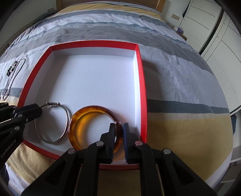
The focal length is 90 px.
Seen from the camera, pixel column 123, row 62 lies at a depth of 18.1 centimeters.
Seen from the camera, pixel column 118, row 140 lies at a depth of 11.1 centimeters.
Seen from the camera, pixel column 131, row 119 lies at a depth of 13.3 centimeters.
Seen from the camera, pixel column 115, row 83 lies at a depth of 15.8 centimeters.
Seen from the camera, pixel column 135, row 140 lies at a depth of 8.6 centimeters.
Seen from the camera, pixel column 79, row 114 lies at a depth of 11.9 centimeters.
